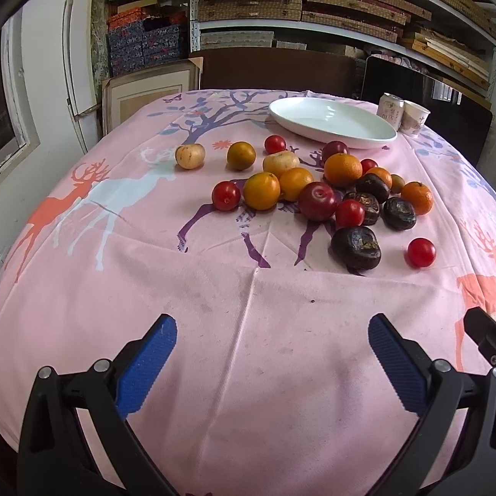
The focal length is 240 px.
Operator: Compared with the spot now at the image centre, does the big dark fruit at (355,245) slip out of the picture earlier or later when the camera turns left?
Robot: earlier
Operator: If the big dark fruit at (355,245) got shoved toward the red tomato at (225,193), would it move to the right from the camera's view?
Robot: no
